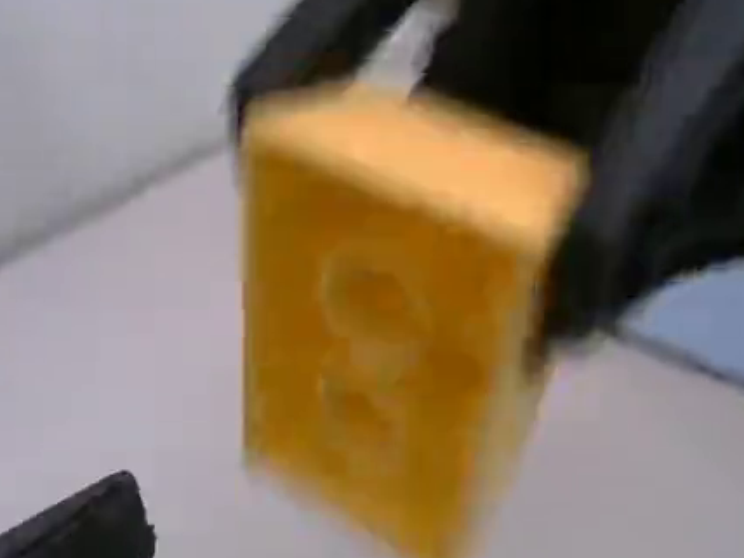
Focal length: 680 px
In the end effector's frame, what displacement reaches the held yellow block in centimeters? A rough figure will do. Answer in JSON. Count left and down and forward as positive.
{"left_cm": 1, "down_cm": -4, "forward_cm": -2}

